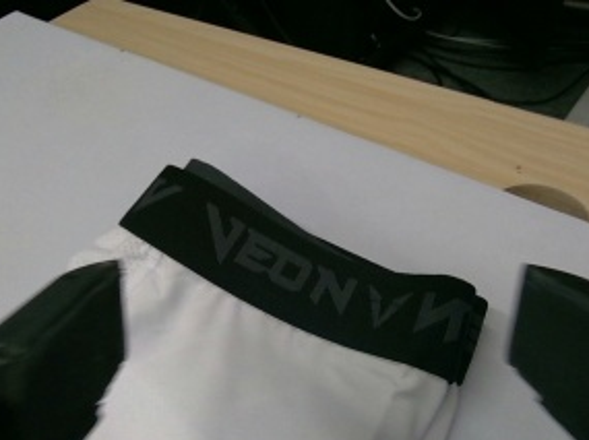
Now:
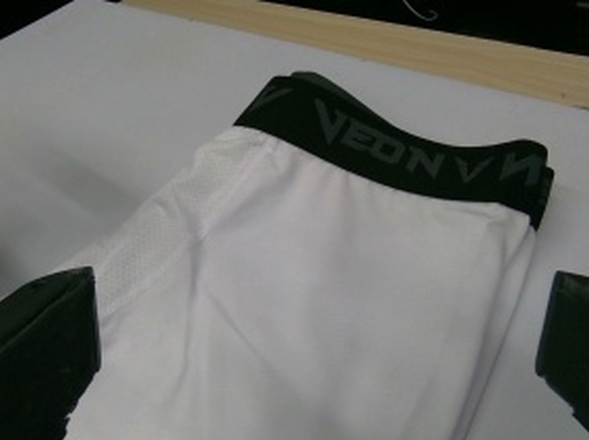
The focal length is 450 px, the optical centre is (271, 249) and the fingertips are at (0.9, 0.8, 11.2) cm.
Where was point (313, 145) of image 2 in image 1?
[201, 264]
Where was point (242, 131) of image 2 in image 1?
[125, 235]
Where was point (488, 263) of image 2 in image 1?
out of view
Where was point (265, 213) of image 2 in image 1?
[143, 346]
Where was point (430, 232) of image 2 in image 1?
[329, 393]
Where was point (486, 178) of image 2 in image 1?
[400, 325]
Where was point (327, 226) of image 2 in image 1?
[212, 369]
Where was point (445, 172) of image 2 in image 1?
[354, 307]
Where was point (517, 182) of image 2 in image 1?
[434, 338]
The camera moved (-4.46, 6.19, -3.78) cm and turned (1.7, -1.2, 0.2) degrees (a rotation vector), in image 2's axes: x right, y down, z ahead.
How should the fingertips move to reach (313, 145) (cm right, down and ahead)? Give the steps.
Match in image 1: (201, 264)
Lens distortion: small
Corrected for the turn = (201, 264) rotated by (-1.7, 1.2, -0.2) degrees = (211, 278)
Shift in y = 278 − 145 = 133 px
Pixels from centre = 278 − 249 = 29 px
Depth = (focal length × move down − pixels from centre × move ahead) ÷ shift = (450 × 6.19 − 29 × (-3.78)) ÷ 133 = (2785.5 − (-109.62)) ÷ 133 = 2895.12 ÷ 133 = 21.8 cm
Right of the camera = (x − centre x) × depth ÷ focal length = (313 − 271) × 21.8 ÷ 450 = 2.0 cm
Down from the camera = (y − centre y) × depth ÷ focal length = (145 − 249) × 21.8 ÷ 450 = -5.0 cm
From the fingertips = (right, down, depth) − fingertips = (2.0, -5.0, 21.8) − (0.9, 0.8, 11.2) = (1.1, -5.8, 10.6) cm
Between the fingers? no
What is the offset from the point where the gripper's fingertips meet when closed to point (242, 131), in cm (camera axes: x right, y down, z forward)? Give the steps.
Match in image 1: (125, 235)
Lens distortion: small
Corrected for the turn = (125, 235) rotated by (-1.7, 1.2, -0.2) degrees = (135, 249)
Shift in y = 249 − 131 = 118 px
Pixels from centre = 249 − 249 = 0 px
Depth = (focal length × move down − pixels from centre × move ahead) ÷ shift = (450 × 6.19 − 0 × (-3.78)) ÷ 118 = (2785.5 − 0) ÷ 118 = 2785.5 ÷ 118 = 23.6 cm
Right of the camera = (x − centre x) × depth ÷ focal length = (242 − 271) × 23.6 ÷ 450 = -1.5 cm
Down from the camera = (y − centre y) × depth ÷ focal length = (131 − 249) × 23.6 ÷ 450 = -6.2 cm
From the fingertips = (right, down, depth) − fingertips = (-1.5, -6.2, 23.6) − (0.9, 0.8, 11.2) = (-2.4, -7.0, 12.4) cm
Between the fingers? no
